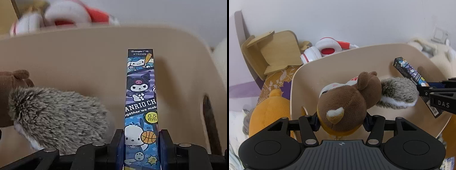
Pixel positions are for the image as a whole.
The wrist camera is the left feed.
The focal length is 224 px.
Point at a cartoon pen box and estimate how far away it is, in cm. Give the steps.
Pixel: (142, 114)
Endpoints: (124, 124), (157, 123)
Span in the image = √((157 - 124)² + (124 - 123)²) = 33 px
Physical span ≈ 2.1 cm
Depth = focal length × physical span / span in the image = 224 × 2.1 / 33 = 14.3 cm
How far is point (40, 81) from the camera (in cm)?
26.7
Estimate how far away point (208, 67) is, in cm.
19.4
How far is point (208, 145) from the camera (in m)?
0.195
